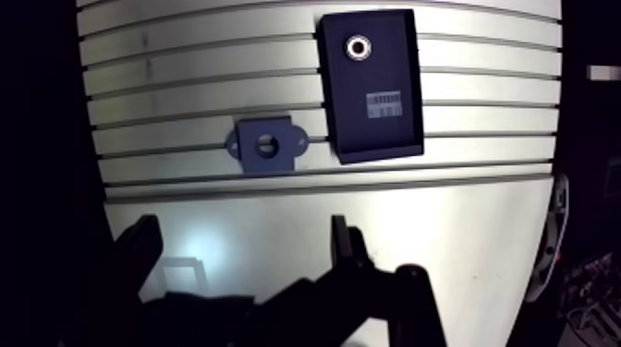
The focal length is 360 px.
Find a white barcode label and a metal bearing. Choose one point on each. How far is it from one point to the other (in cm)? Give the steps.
White barcode label: at (384, 106), depth ≈ 49.1 cm
Metal bearing: at (359, 43), depth ≈ 45.5 cm
Offset across the image ≈ 9.0 cm
Depth offset = 49.1 - 45.5 = 3.6 cm
Straight-line distance = √(offset across the image² + depth offset²) = √(9.0² + 3.6²) = 9.7 cm
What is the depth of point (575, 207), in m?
1.633
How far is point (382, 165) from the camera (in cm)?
53.3
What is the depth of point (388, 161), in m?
0.530
